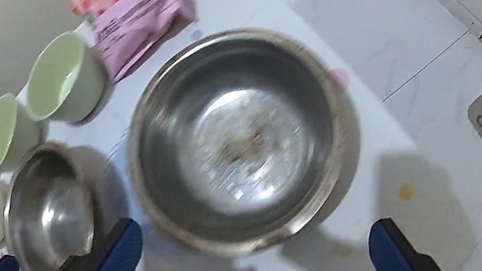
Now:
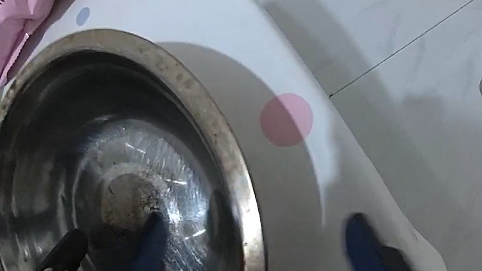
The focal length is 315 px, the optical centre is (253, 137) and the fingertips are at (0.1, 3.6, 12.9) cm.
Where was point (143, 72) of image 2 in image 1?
[276, 50]
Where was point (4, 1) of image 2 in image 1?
[143, 16]
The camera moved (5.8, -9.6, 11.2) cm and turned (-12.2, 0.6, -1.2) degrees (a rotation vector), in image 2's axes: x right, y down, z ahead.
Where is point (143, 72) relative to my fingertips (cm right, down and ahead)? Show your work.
In image 1: (276, 50)
Lens distortion: small
With the camera's turn undone = (276, 50) rotated by (12.2, -0.6, 1.2) degrees = (277, -27)
Disparity in x = 277 - 143 = 134 px
Pixels from centre = 277 - 253 = 24 px
Depth = (focal length * move right - pixels from centre * move ahead) / disparity = (315 * 5.8 - 24 * 11.2) / 134 = (1827 - 268.8) / 134 = 1558.2 / 134 = 11.6 cm
Right of the camera: about -4.3 cm
Down from the camera: about -2.6 cm
Offset = (right, down, depth) - fingertips = (-4.3, -2.6, 11.6) - (0.1, 3.6, 12.9) = (-4.4, -6.2, -1.3) cm
Would the fingertips close on that exact spot? no
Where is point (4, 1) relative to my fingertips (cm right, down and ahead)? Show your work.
In image 1: (143, 16)
Lens distortion: too large to triangulate
Depth by eye: about 15.1 cm
Right of the camera: about -17.2 cm
Down from the camera: about -9.4 cm
Offset = (right, down, depth) - fingertips = (-17.2, -9.4, 15.1) - (0.1, 3.6, 12.9) = (-17.3, -13.0, 2.2) cm
Would the fingertips close on that exact spot? no
